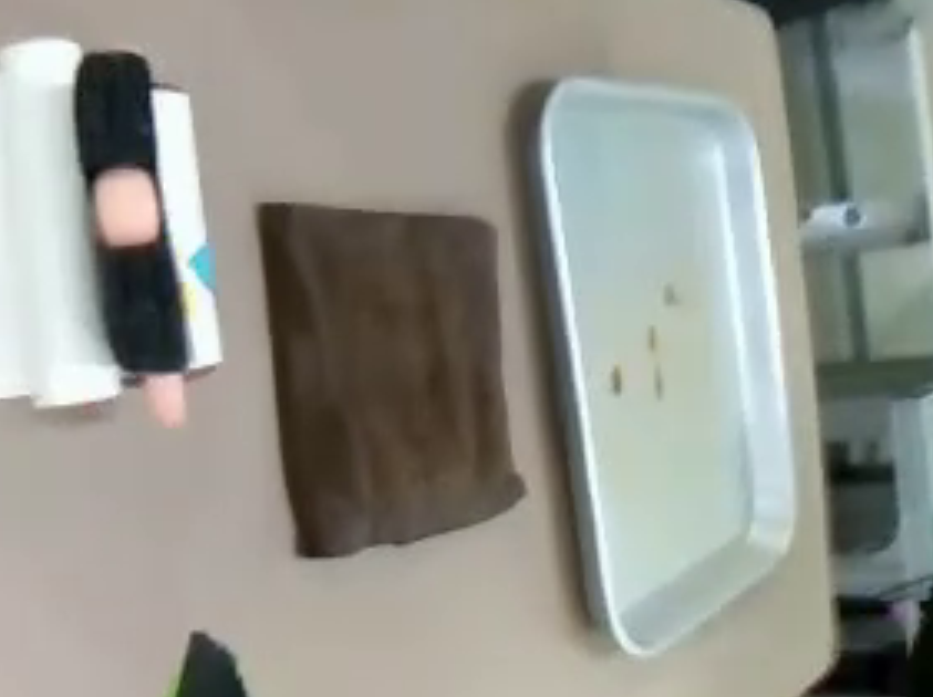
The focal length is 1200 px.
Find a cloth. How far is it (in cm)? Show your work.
Position in the image: (393, 376)
Edges: (373, 212), (410, 542)
Apparent size = √((410 − 373)² + (542 − 212)²) = 332 px
True size ≈ 16.2 cm
Depth = focal length × true size / apparent size = 1200 × 16.2 / 332 = 58.6 cm
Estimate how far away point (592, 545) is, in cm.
71.4
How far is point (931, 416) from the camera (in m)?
2.051
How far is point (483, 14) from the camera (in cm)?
68.4
